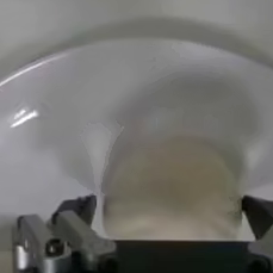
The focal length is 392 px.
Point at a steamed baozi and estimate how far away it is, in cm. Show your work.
Location: (170, 189)
Edges: (105, 188), (239, 188)
Span in pixels = 239 - 105 = 134 px
Actual span: about 8.1 cm
Depth = focal length * actual span / span in pixels = 392 * 8.1 / 134 = 23.7 cm
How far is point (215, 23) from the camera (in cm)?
26.4
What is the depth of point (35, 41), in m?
0.260
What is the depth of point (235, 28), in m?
0.264
